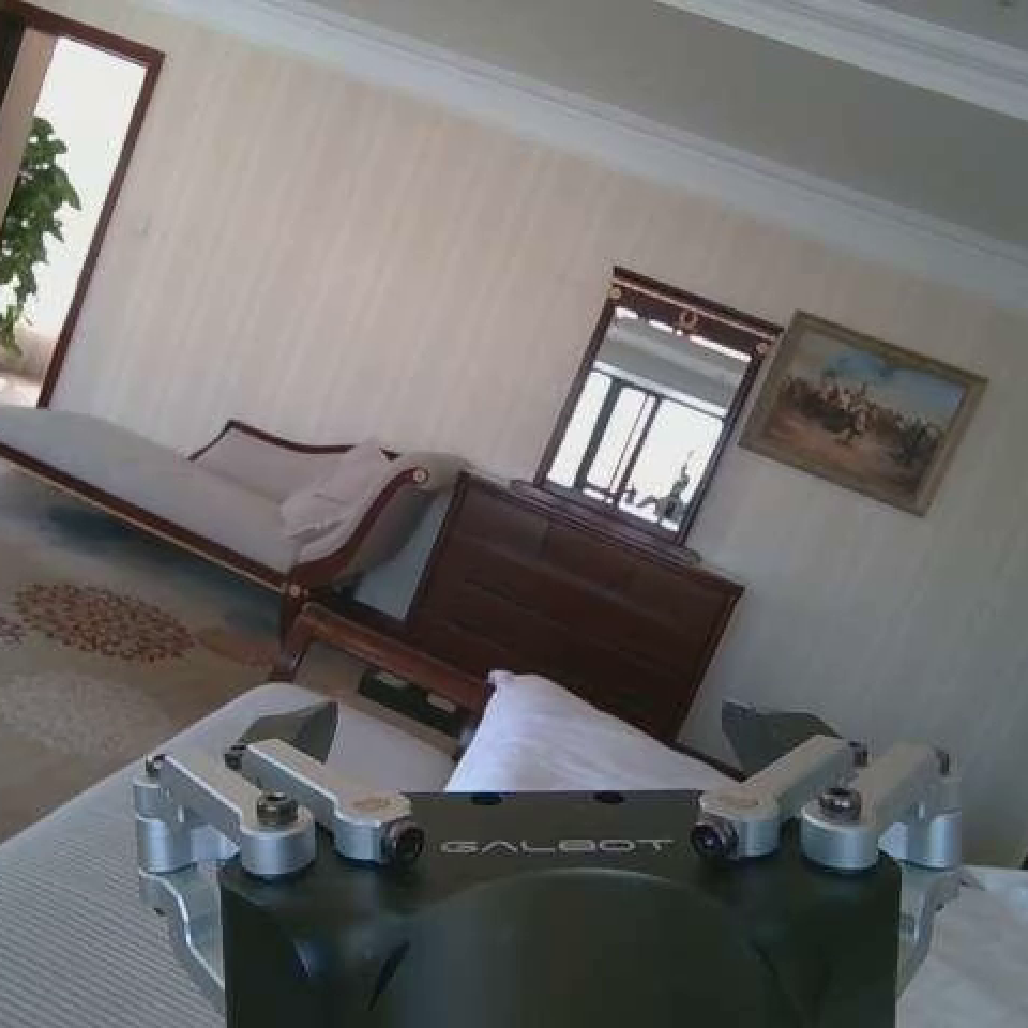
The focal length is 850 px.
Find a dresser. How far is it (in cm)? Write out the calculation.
Pixel: (532, 587)
Endpoints: (436, 550), (704, 670)
Size in pixels = √((704 - 436)² + (670 - 550)²) = 294 px
Real size ≈ 112.8 cm
Distance from the camera = focal length · real size / size in pixels = 850 · 112.8 / 294 = 326.1 cm
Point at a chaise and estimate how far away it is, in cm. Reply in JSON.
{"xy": [298, 519], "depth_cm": 337.8}
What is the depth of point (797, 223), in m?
3.48
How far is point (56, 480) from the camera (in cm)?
335.9
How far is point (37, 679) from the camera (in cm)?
228.8
